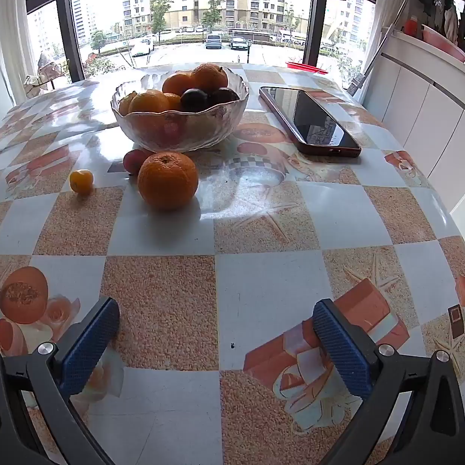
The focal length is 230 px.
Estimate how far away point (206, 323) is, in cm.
10.9
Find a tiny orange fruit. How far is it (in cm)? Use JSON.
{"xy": [81, 181], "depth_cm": 15.3}
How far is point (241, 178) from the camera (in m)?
0.170
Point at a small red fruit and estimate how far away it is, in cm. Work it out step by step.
Location: (134, 161)
Opposite edges: (126, 171), (142, 149)
Span in the image = sqrt((142 - 126)^2 + (171 - 149)^2) = 27 px
Physical span: about 2.0 cm
Distance from the camera = focal length * physical span / span in the image = 230 * 2.0 / 27 = 17.0 cm
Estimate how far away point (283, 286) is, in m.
0.120
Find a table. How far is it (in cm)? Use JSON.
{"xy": [273, 277], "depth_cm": 12.3}
